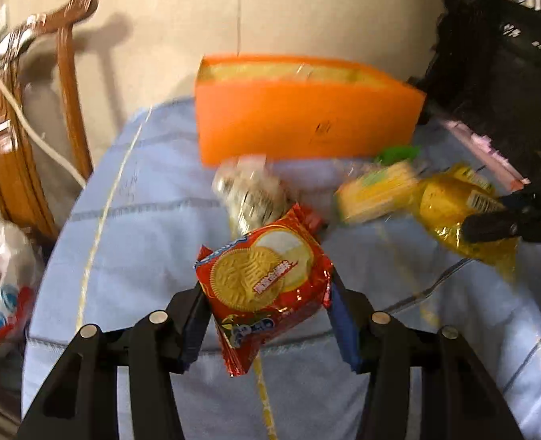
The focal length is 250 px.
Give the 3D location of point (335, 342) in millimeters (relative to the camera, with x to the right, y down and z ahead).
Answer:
(50, 95, 169)

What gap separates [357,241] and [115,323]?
0.241m

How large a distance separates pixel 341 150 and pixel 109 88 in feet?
1.716

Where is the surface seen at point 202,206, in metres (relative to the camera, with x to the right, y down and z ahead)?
(-0.075, -0.015, 0.267)

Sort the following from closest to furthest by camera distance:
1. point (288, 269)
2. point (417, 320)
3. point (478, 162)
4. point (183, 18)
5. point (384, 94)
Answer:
point (288, 269)
point (417, 320)
point (384, 94)
point (183, 18)
point (478, 162)

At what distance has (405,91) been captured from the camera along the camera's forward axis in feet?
0.915

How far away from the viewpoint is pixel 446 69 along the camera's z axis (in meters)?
0.398

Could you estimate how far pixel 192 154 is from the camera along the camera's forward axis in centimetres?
34.0

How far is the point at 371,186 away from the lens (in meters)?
0.243

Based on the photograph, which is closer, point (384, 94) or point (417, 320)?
point (417, 320)

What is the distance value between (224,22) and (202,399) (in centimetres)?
58.0

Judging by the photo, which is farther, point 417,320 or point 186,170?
point 186,170

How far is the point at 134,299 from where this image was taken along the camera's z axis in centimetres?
18.4

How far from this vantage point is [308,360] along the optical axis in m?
0.159

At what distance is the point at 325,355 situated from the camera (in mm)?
162

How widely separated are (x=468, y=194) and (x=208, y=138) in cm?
27.6

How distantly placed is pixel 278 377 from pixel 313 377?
0.083ft

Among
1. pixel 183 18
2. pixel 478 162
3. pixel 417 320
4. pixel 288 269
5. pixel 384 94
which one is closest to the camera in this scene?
pixel 288 269

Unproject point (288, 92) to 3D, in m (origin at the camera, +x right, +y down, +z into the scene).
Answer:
(0.021, -0.147, 0.259)

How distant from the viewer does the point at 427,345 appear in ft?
0.208

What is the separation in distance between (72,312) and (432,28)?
2.884 ft

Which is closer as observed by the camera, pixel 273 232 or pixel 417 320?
pixel 273 232

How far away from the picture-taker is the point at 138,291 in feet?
0.621
